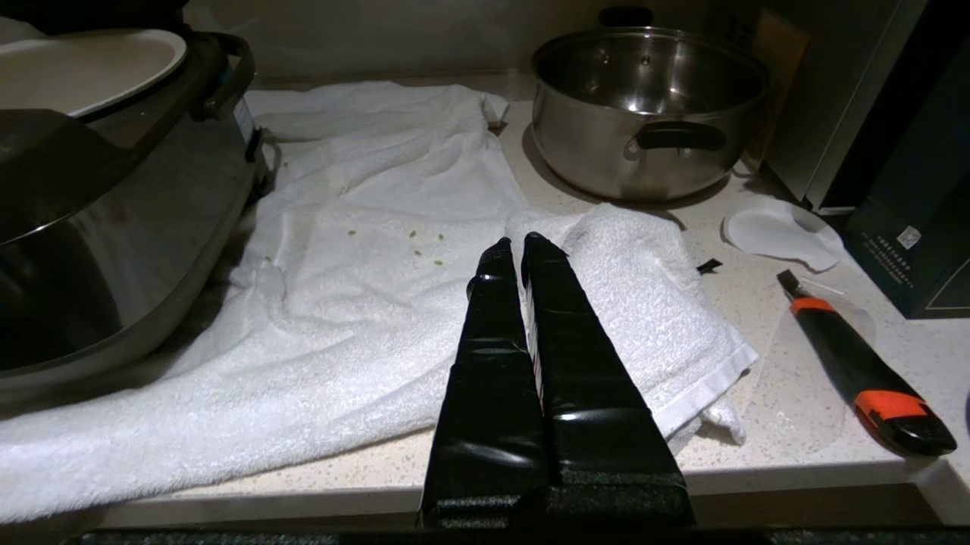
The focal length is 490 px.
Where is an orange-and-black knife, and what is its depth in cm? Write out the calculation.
Position in the image: (863, 368)
Edge pixels: (837, 390), (876, 352)
Apparent size = sqrt((876 - 837)^2 + (390 - 352)^2) = 54 px
True size ≈ 4.1 cm
Depth = focal length * true size / apparent size = 490 * 4.1 / 54 = 37.2 cm
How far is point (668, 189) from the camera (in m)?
0.509
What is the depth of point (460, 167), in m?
0.588
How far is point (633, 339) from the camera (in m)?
0.322
